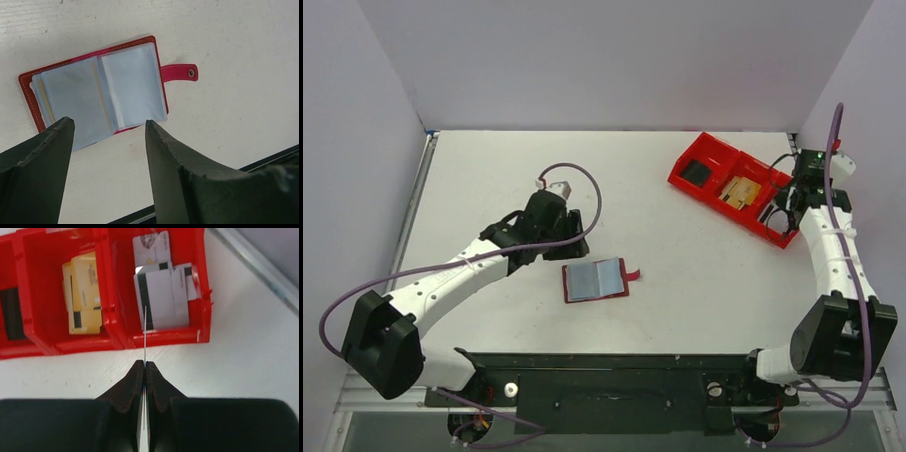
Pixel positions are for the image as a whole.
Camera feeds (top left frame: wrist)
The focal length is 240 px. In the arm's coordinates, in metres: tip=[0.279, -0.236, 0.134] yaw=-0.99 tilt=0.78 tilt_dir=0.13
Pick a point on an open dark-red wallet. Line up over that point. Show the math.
Open dark-red wallet: at (96, 94)
Going straight down, the gripper lands at: (70, 92)
Gap right in the picture ≈ 0.029 m
Gap up in the picture ≈ -0.003 m
Picture right, in the arm's axes = (cos(yaw), sin(yaw)) = (cos(-0.99), sin(-0.99)) = (0.549, -0.836)
Picture up, in the arm's axes = (-sin(yaw), cos(yaw)) = (0.836, 0.549)
Move = gap right × picture right + gap up × picture up = 0.029 × (0.549, -0.836) + (-0.003) × (0.836, 0.549) = (0.013, -0.026) m
New position = tip + move = (0.279, -0.236) + (0.013, -0.026) = (0.292, -0.262) m
Distance to move = √(0.013² + (-0.026)²) = 0.029 m
Lined up already (within 0.02 m)? 0.029 ≥ 0.02, so no
